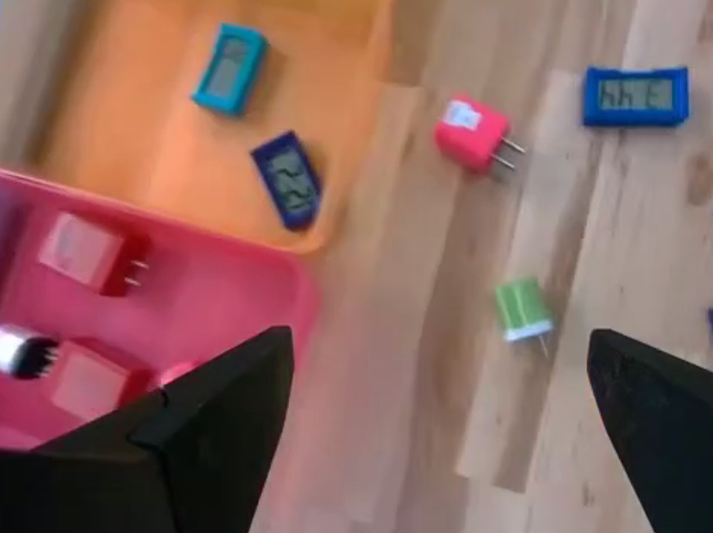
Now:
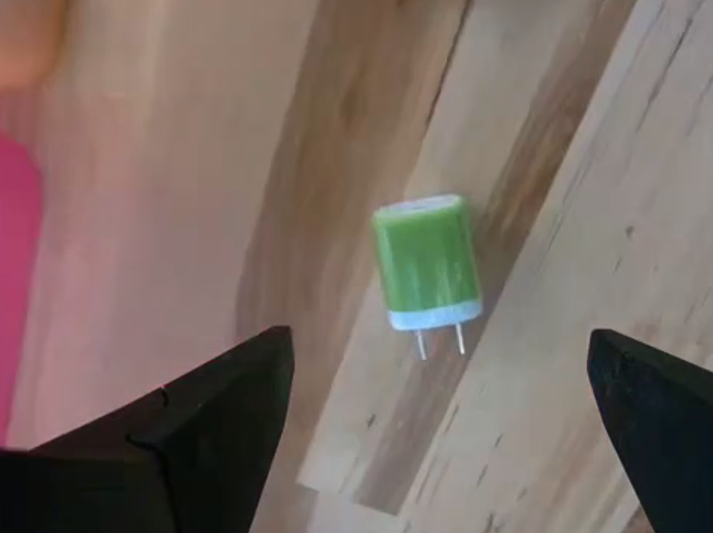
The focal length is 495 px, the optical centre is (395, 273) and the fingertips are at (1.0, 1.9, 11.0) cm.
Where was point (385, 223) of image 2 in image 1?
[499, 287]
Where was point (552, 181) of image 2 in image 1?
[575, 270]
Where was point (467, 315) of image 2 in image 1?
[546, 325]
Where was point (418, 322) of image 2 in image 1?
[522, 331]
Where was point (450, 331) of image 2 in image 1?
[538, 343]
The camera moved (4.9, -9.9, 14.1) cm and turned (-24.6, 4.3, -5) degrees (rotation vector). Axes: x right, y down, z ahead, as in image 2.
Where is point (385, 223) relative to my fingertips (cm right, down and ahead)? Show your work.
Match in image 1: (499, 287)
Lens distortion: small
Without the rotation = (499, 287) rotated by (24.6, -4.3, 5) degrees = (475, 73)
Parallax in y = 73 − 223 = -150 px
Pixels from centre = 73 − 273 = -200 px
Depth = (focal length × move down − pixels from centre × move ahead) ÷ parallax = (495 × (-9.9) − (-200) × 14.1) ÷ (-150) = (-4900.5 − (-2820)) ÷ (-150) = -2080.5 ÷ (-150) = 13.9 cm
Right of the camera = (x − centre x) × depth ÷ focal length = (385 − 395) × 13.9 ÷ 495 = -0.3 cm
Down from the camera = (y − centre y) × depth ÷ focal length = (223 − 273) × 13.9 ÷ 495 = -1.4 cm
Offset = (right, down, depth) − fingertips = (-0.3, -1.4, 13.9) − (1.0, 1.9, 11.0) = (-1.3, -3.3, 2.9) cm
Is that point where the fingertips would close? no
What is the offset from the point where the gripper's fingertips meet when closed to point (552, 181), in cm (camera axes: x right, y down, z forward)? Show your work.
Match in image 1: (575, 270)
Lens distortion: small
Without the rotation = (575, 270) rotated by (24.6, -4.3, 5) degrees = (558, 62)
Parallax in y = 62 − 181 = -119 px
Pixels from centre = 62 − 273 = -211 px
Depth = (focal length × move down − pixels from centre × move ahead) ÷ parallax = (495 × (-9.9) − (-211) × 14.1) ÷ (-119) = (-4900.5 − (-2975.1)) ÷ (-119) = -1925.4 ÷ (-119) = 16.2 cm
Right of the camera = (x − centre x) × depth ÷ focal length = (552 − 395) × 16.2 ÷ 495 = 5.1 cm
Down from the camera = (y − centre y) × depth ÷ focal length = (181 − 273) × 16.2 ÷ 495 = -3.0 cm
Offset = (right, down, depth) − fingertips = (5.1, -3.0, 16.2) − (1.0, 1.9, 11.0) = (4.1, -4.9, 5.2) cm
Is that point where the fingertips would close? no
